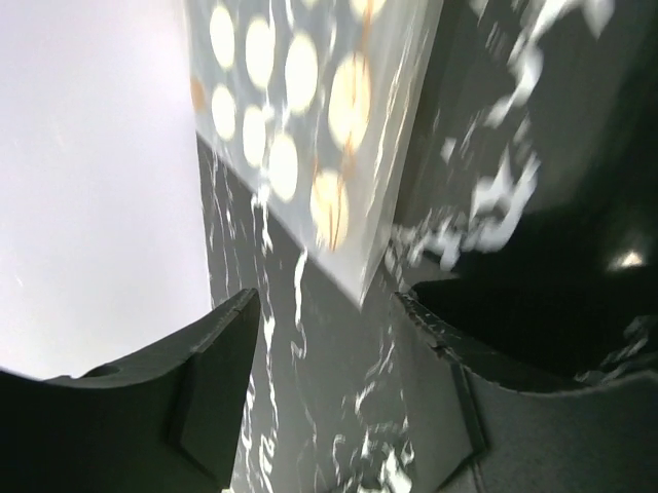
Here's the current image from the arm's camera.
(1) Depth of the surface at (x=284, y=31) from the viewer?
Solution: 17.3 cm
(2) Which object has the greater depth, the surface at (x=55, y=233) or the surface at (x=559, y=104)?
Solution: The surface at (x=55, y=233)
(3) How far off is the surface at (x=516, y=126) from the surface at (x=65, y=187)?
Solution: 31.8 cm
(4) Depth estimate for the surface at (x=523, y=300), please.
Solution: 10.9 cm
